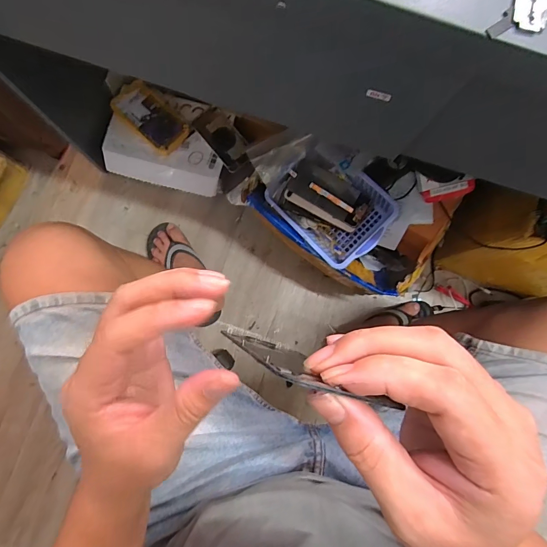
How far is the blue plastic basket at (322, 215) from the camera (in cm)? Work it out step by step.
Edge pixels: (281, 167), (367, 253)
Real size ≈ 24.0 cm
Apparent size = √((367 − 281)² + (253 − 167)²) = 122 px
Focal length ≈ 370 px
Depth = focal length × real size / apparent size = 370 × 24.0 / 122 = 72.8 cm
